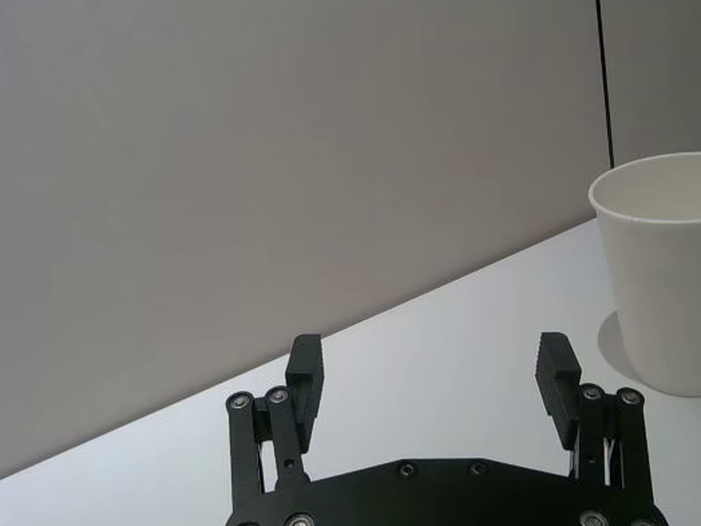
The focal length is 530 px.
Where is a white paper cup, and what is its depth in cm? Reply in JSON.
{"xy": [688, 273], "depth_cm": 23.9}
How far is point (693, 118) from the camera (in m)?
0.518
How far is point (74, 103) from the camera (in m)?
0.307
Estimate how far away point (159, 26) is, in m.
0.312
